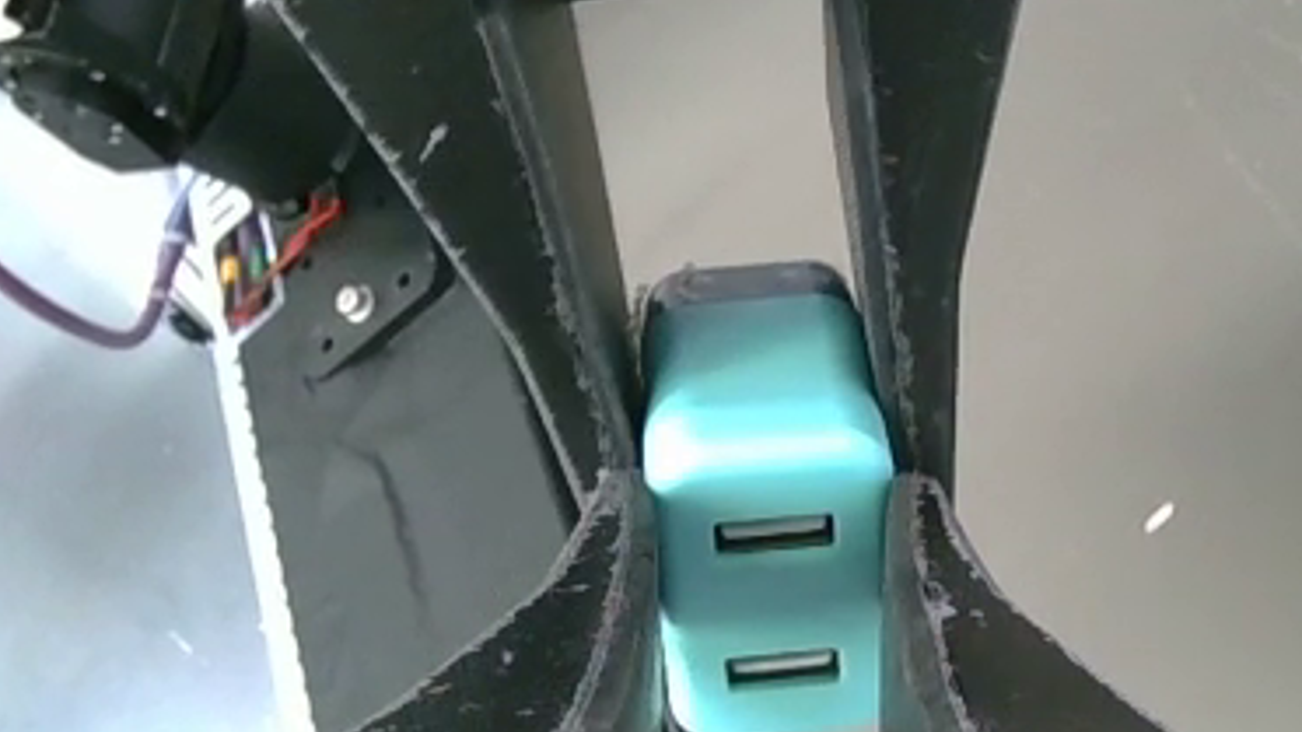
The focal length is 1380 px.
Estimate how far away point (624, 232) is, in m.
0.452
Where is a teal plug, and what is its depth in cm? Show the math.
Position in the image: (764, 425)
Edges: (656, 504), (883, 504)
Size in pixels = 883 - 656 = 227 px
Real size: about 2.3 cm
Depth = focal length * real size / size in pixels = 1380 * 2.3 / 227 = 14.0 cm
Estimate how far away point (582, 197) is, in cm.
14.4
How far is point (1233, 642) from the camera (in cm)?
31.4
